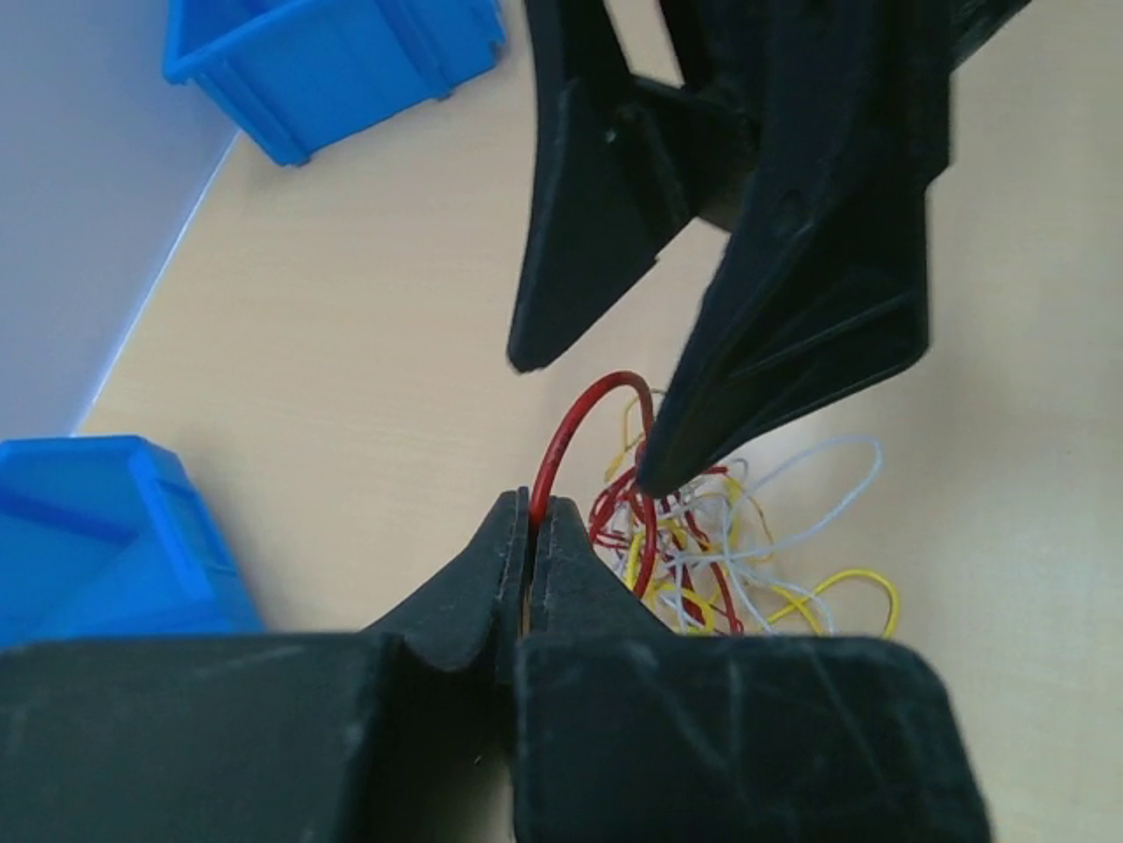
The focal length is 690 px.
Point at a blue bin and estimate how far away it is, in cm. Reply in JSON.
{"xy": [306, 71], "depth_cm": 51.8}
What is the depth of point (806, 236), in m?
0.136
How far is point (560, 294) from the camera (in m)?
0.210
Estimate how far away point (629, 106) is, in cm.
19.0
